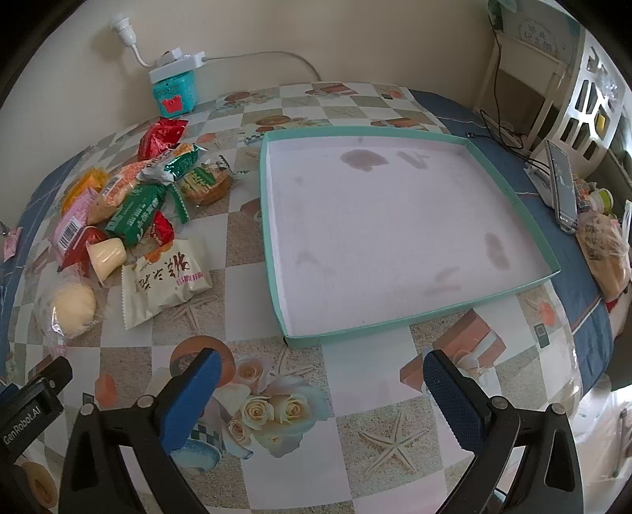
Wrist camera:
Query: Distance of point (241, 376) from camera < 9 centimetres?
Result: no
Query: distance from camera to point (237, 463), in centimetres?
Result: I'd say 11.7 centimetres.
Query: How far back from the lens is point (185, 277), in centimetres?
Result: Somewhere near 16.0 centimetres.
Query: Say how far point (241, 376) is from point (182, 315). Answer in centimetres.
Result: Close to 6.8 centimetres.
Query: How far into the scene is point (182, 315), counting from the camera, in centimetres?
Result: It's 16.5 centimetres away.
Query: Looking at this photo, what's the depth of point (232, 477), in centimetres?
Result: Close to 11.1 centimetres.
